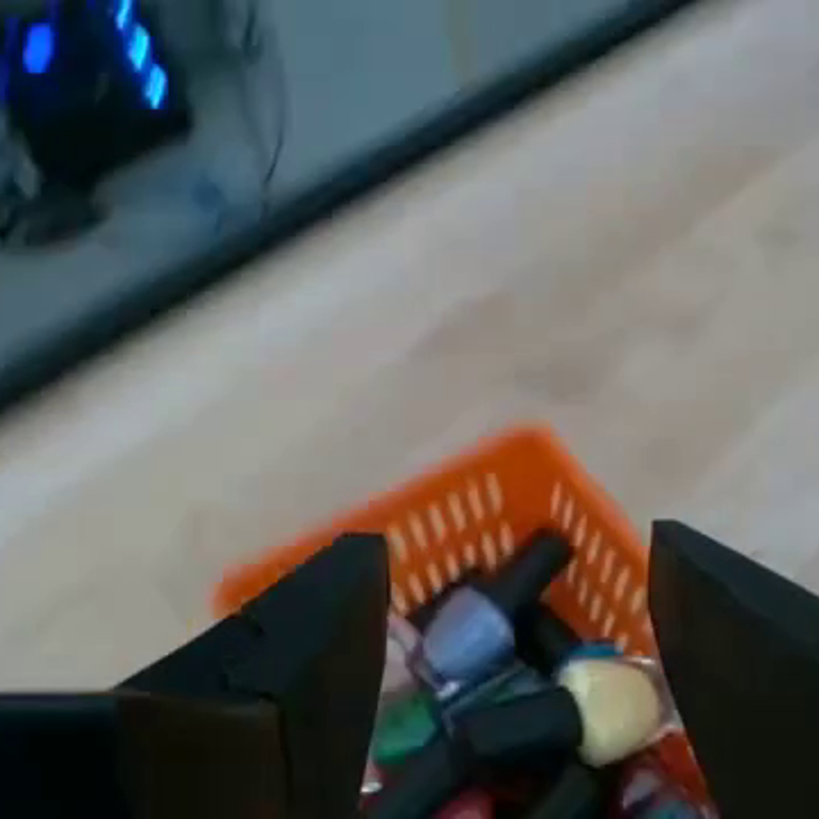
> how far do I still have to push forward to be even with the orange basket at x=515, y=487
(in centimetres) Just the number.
12.0
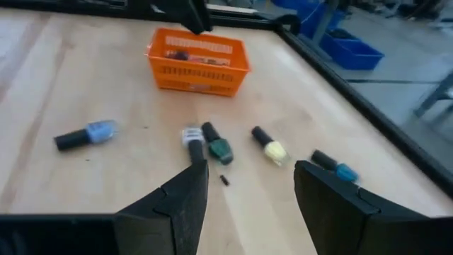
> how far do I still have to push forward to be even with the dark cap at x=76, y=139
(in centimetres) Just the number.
12.9
